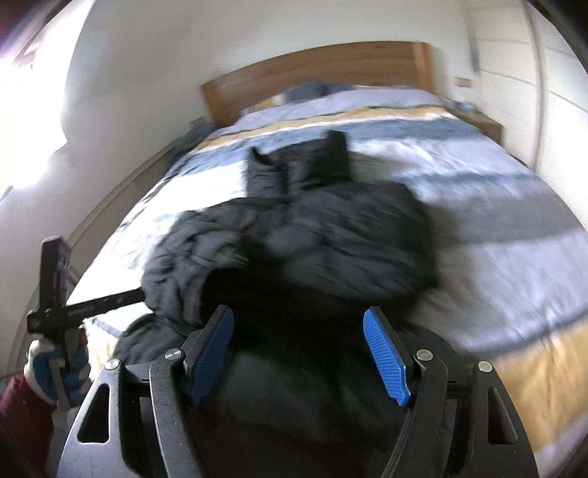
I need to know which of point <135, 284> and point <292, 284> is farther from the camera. point <135, 284>
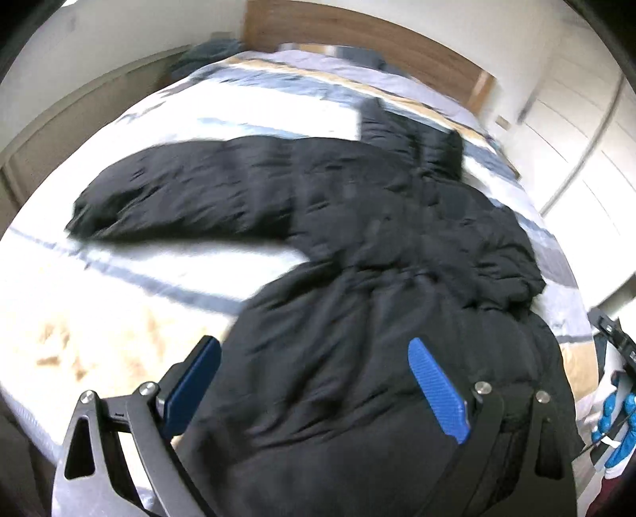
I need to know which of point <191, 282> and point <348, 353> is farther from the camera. point <191, 282>
